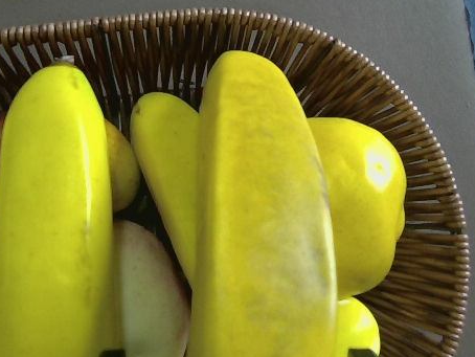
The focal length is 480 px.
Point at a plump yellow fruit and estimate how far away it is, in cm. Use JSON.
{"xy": [364, 172], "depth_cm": 19.2}
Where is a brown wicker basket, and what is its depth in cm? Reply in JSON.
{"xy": [132, 56], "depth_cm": 23.2}
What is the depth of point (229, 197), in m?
0.143
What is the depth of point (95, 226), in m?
0.160
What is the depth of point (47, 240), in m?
0.150
